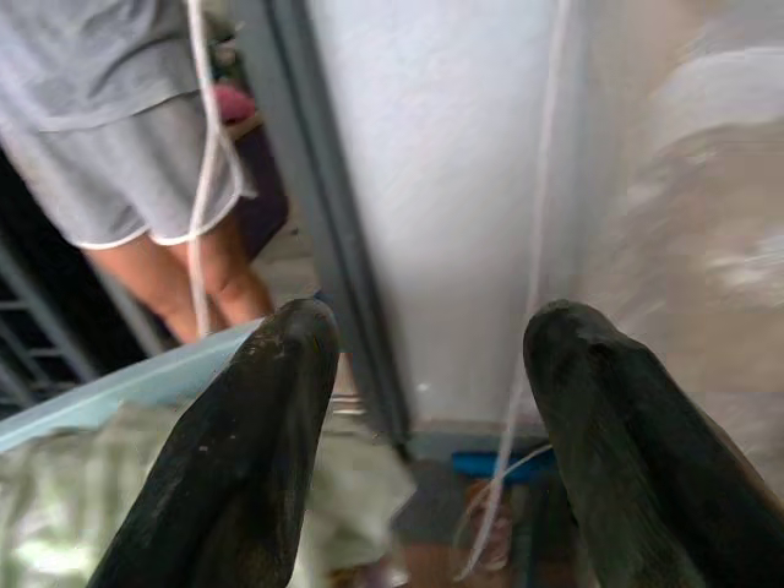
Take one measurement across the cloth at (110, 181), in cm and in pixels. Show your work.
Physical size ≈ 27.7 cm
Edges: (33, 195), (199, 165)
Size in pixels = √((199 − 33)² + (195 − 165)²) = 169 px
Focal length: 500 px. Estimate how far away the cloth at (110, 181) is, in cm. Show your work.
Depth = focal length × physical size / size in pixels = 500 × 27.7 / 169 = 82.0 cm
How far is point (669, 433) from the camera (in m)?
0.061
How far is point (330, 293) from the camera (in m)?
0.824
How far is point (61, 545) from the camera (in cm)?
22.9
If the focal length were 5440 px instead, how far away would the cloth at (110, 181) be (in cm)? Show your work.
Depth = focal length × physical size / size in pixels = 5440 × 27.7 / 169 = 891.6 cm
